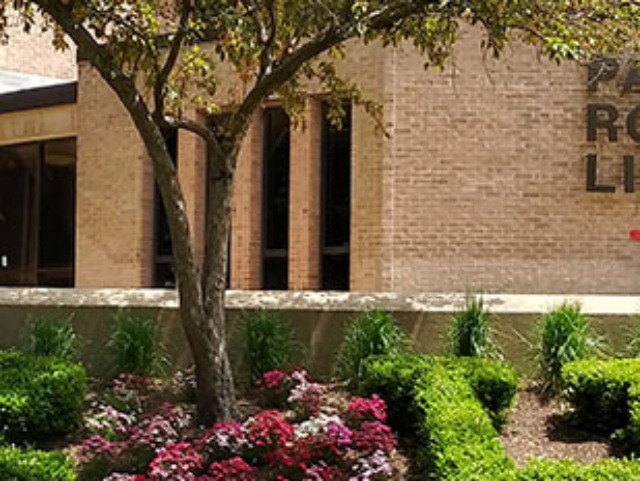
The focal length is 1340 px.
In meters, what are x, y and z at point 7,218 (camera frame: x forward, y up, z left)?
(22.65, 0.38, 5.34)

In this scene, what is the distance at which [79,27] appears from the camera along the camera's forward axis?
1075cm

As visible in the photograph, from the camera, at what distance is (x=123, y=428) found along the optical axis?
10484mm

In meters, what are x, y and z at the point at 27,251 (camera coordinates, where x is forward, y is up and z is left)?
(22.38, -0.19, 4.93)

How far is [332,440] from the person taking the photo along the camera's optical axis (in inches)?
390

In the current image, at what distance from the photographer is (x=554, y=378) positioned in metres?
11.9

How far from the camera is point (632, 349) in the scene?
1224cm

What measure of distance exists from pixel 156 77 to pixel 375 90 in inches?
216

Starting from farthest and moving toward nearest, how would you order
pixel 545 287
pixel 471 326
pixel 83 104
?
pixel 83 104 > pixel 545 287 > pixel 471 326

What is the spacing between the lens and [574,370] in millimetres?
11062

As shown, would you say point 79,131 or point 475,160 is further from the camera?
point 79,131

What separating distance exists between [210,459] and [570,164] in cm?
725

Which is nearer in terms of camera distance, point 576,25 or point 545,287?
point 576,25

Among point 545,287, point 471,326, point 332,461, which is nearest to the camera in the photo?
point 332,461

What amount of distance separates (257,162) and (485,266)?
327cm

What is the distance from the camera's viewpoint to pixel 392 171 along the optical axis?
51.2ft

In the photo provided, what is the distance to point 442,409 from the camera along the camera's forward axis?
33.1ft

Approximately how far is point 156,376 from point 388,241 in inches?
163

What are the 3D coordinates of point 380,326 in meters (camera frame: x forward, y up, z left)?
(12.07, -0.77, -0.53)

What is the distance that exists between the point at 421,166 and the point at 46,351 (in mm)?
5392

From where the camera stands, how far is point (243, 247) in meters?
16.8

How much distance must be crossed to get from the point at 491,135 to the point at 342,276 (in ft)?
8.08

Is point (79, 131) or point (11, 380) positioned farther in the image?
point (79, 131)
